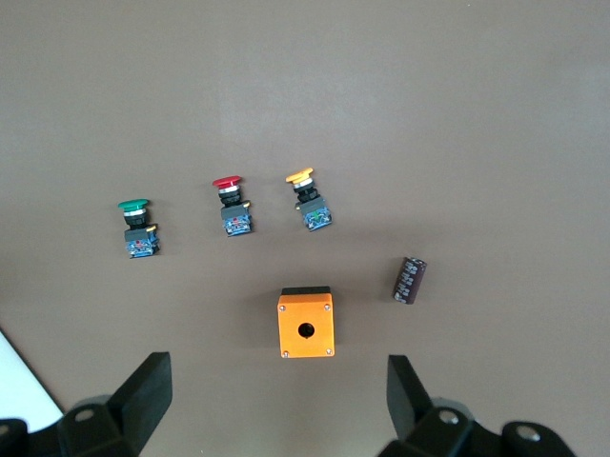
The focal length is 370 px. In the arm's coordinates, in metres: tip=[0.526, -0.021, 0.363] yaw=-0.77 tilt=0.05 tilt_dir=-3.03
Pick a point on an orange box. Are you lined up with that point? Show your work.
Orange box: pixel (306, 324)
Where the gripper would land: (305, 232)
Gap right in the picture ≈ 0.001 m
Gap up in the picture ≈ -0.120 m
Picture right, in the arm's axes = (cos(yaw), sin(yaw)) = (cos(-0.77), sin(-0.77)) = (0.718, -0.696)
Picture up, in the arm's axes = (-sin(yaw), cos(yaw)) = (0.696, 0.718)
Move = gap right · picture right + gap up · picture up = 0.001 · (0.718, -0.696) + (-0.120) · (0.696, 0.718) = (-0.083, -0.087) m
Target = tip + move = (0.526, -0.021) + (-0.083, -0.087) = (0.443, -0.108) m
Length of the move = √((-0.083)² + (-0.087)²) = 0.120 m
Lined up (within 0.02 m)? 0.120 ≥ 0.02, so no
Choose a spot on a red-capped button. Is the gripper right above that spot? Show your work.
Red-capped button: pixel (230, 181)
Where the gripper would land: (305, 232)
Gap right in the picture ≈ -0.098 m
Gap up in the picture ≈ 0.074 m
Picture right, in the arm's axes = (cos(yaw), sin(yaw)) = (cos(-0.77), sin(-0.77)) = (0.718, -0.696)
Picture up, in the arm's axes = (-sin(yaw), cos(yaw)) = (0.696, 0.718)
Move = gap right · picture right + gap up · picture up = -0.098 · (0.718, -0.696) + 0.074 · (0.696, 0.718) = (-0.019, 0.121) m
Target = tip + move = (0.526, -0.021) + (-0.019, 0.121) = (0.507, 0.100) m
Length of the move = √((-0.019)² + 0.121²) = 0.122 m
Lined up (within 0.02 m)? 0.122 ≥ 0.02, so no
